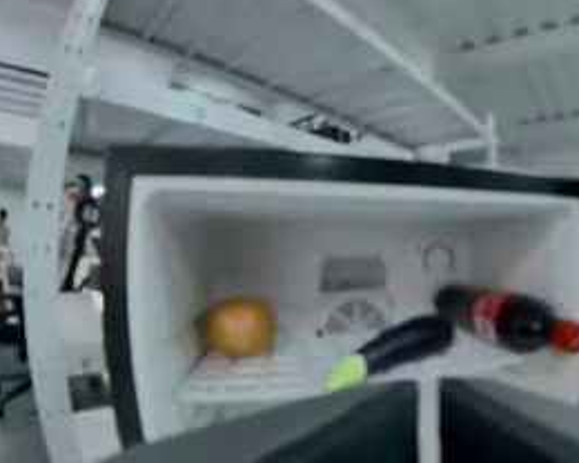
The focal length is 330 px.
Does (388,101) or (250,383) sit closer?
(250,383)

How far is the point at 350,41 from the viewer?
38.27 inches

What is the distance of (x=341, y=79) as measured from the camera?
1.262 m

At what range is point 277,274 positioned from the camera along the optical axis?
1.434 feet

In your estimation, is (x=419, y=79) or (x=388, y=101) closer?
(x=419, y=79)

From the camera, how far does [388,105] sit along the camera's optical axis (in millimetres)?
1463

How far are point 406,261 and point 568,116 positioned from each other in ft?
13.993

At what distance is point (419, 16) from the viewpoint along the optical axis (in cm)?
201.0

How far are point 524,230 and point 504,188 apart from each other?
112 mm

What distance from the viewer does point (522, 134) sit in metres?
3.556

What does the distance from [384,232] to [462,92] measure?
3198 mm

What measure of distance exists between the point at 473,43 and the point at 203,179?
9.563 ft

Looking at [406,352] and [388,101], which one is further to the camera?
[388,101]

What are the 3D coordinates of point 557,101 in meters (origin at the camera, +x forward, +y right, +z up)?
(2.712, 2.844, 1.489)

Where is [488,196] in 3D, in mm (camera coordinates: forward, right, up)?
(237, 158, 28)

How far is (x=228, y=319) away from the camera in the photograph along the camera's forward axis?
0.330 meters

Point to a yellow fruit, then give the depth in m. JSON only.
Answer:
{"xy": [239, 328], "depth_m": 0.329}

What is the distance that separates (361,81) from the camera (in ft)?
4.092
